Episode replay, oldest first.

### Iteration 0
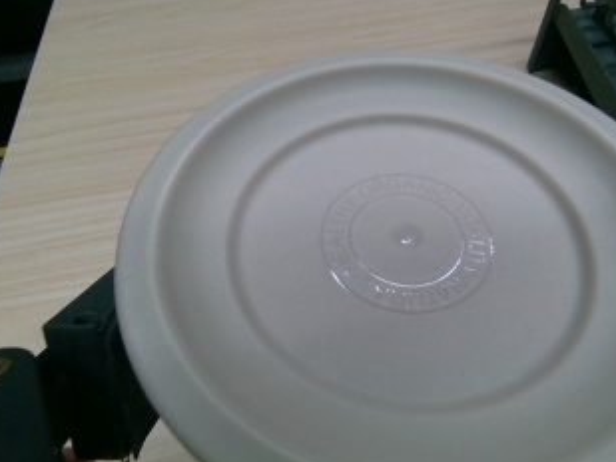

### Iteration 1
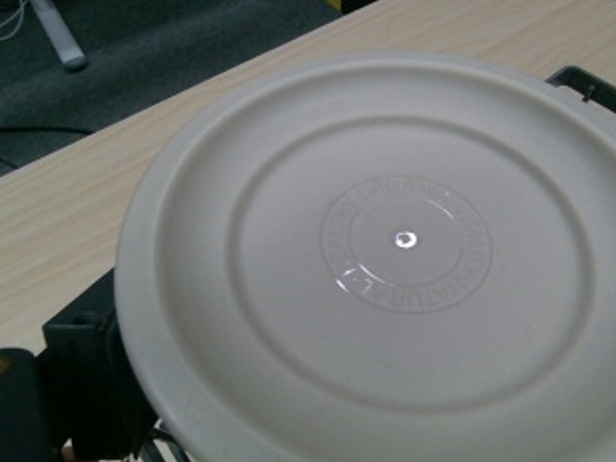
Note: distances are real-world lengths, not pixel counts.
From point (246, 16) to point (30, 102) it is 75.5 cm.
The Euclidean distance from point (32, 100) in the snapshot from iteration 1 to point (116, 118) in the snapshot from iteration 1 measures 29.7 cm.
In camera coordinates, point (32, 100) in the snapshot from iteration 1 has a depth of 140.8 cm.
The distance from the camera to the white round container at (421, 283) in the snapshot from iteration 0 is 7.6 cm.
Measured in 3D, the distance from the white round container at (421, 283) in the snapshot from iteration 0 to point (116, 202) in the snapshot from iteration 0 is 17.2 cm.
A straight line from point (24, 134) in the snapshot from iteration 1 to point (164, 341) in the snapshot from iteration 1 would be 152.5 cm long.
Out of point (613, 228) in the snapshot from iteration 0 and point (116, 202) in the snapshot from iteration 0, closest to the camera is point (613, 228) in the snapshot from iteration 0.
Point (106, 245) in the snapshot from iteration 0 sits 19.2 cm from the camera.
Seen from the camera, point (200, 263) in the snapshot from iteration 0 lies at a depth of 7.5 cm.
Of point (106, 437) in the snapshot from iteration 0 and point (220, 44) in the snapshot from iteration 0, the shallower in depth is point (106, 437) in the snapshot from iteration 0.
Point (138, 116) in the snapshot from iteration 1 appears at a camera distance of 35.4 cm.
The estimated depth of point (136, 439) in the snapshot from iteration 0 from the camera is 7.2 cm.
